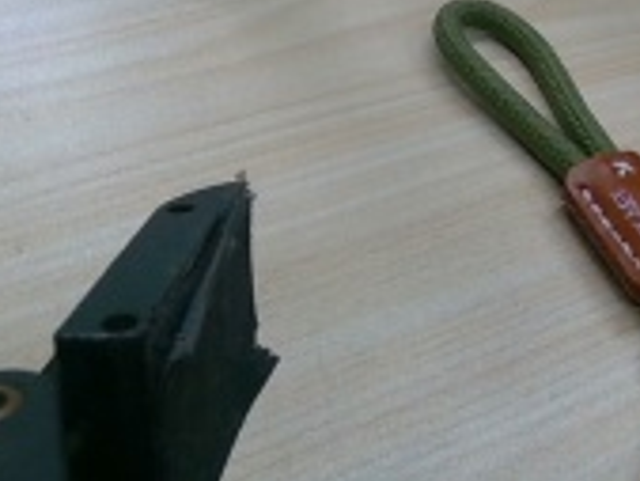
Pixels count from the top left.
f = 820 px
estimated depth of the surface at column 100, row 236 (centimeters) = 17
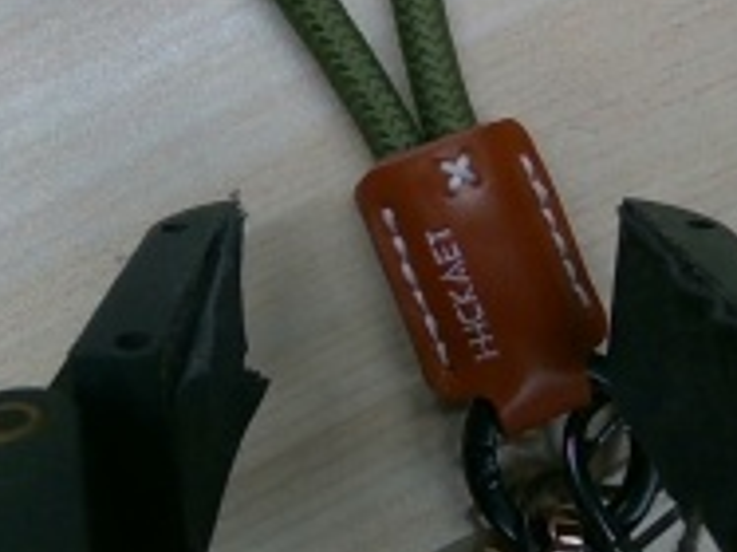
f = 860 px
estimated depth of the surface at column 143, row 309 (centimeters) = 7
